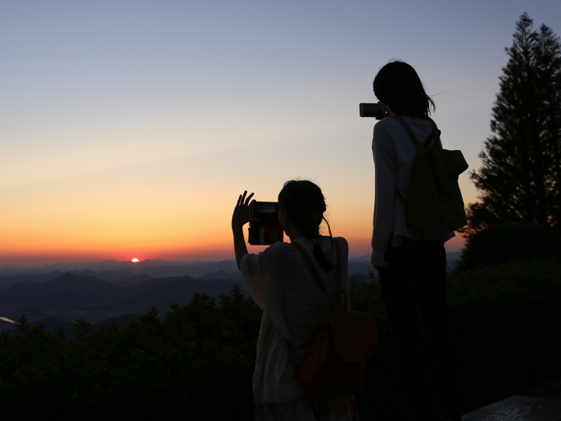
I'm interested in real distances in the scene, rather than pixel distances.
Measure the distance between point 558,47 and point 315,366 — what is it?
32.9 metres

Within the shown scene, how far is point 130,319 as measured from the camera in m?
3.26

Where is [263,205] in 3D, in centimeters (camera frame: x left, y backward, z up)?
(8, -224, 2)

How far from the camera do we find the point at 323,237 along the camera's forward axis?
7.50 ft

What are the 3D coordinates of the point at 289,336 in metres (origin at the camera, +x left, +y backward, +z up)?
(-0.04, -2.13, -0.55)

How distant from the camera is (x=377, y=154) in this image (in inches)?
97.8

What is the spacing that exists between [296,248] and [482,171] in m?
30.2

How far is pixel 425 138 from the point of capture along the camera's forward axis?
260cm

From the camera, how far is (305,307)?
2.15m

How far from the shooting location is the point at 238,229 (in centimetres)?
226

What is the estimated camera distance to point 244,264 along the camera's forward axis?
7.28ft

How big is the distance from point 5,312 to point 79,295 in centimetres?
225

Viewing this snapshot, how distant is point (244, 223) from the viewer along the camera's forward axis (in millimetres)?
2266

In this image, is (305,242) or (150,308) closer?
(305,242)

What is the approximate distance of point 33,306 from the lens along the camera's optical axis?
21.6 ft

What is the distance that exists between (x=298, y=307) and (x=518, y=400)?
2837mm

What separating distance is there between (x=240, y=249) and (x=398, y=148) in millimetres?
933

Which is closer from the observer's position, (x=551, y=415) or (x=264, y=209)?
(x=264, y=209)

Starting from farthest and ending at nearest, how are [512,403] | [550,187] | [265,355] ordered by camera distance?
[550,187] > [512,403] > [265,355]

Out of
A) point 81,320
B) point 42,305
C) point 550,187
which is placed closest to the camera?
point 81,320

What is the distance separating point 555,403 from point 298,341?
9.57ft

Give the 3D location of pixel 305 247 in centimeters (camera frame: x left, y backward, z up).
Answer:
(-11, -221, -17)

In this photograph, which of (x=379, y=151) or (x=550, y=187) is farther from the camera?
(x=550, y=187)
